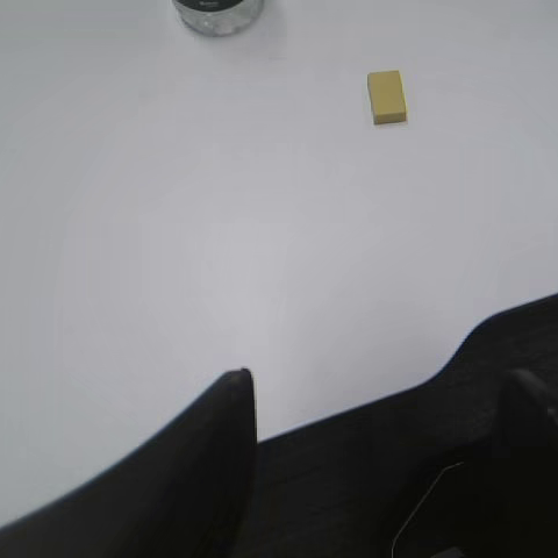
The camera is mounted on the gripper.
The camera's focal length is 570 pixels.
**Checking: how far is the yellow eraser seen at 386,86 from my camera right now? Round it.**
37 cm.

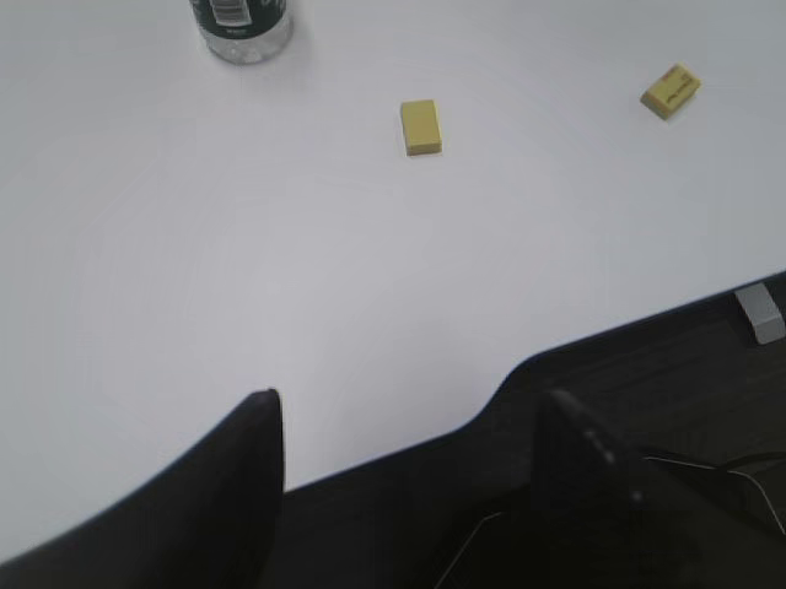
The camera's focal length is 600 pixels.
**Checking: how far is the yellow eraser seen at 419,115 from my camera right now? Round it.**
38 cm.

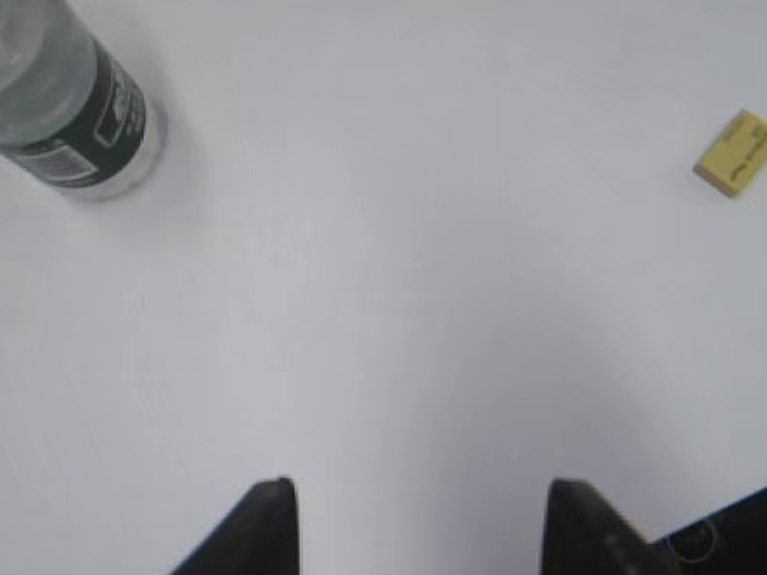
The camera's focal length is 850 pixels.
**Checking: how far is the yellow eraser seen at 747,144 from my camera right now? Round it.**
36 cm.

